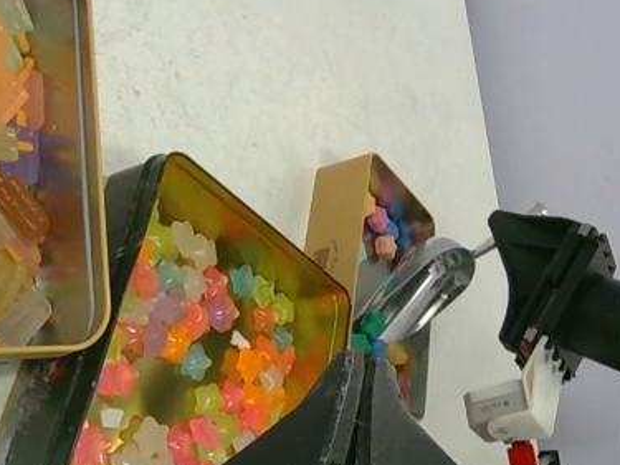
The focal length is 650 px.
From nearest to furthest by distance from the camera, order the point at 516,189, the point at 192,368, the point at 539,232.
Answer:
the point at 192,368
the point at 539,232
the point at 516,189

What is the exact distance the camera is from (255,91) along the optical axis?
486mm

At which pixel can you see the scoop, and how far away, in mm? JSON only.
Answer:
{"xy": [422, 283], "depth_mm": 483}

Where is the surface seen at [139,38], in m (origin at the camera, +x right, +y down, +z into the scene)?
(-0.098, -0.111, 0.404)

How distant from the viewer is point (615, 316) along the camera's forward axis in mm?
386

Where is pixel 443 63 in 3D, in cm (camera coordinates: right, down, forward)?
(16.8, -20.9, 81.8)

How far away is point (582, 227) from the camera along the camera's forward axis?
42.1cm

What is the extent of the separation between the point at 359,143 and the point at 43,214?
0.342 m

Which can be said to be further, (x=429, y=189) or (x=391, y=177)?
(x=429, y=189)

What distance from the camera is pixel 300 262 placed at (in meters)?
0.410

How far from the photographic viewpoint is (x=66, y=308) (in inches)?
11.44

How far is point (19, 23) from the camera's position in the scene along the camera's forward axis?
1.055ft

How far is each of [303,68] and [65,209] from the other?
0.292 metres

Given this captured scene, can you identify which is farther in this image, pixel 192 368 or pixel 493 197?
pixel 493 197

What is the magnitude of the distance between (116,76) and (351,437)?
332mm

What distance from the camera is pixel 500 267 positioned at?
856 mm

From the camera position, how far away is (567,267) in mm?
420

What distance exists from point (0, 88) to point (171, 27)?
0.144 metres
